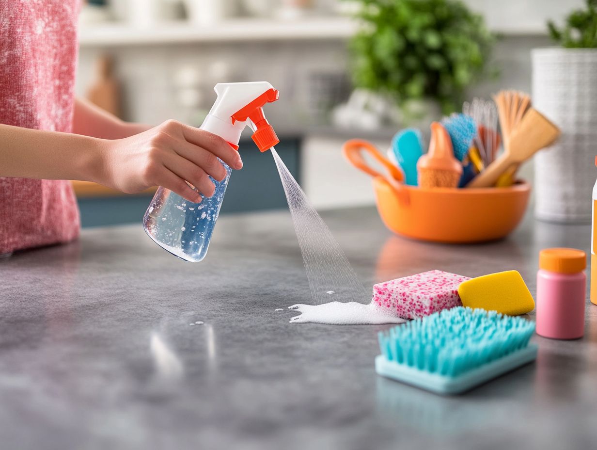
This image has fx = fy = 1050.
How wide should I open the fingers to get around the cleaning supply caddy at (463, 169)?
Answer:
0.9 feet
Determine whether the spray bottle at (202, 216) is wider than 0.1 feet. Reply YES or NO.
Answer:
YES
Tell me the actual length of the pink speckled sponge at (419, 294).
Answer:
0.3 feet
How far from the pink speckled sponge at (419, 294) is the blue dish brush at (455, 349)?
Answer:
0.5 feet
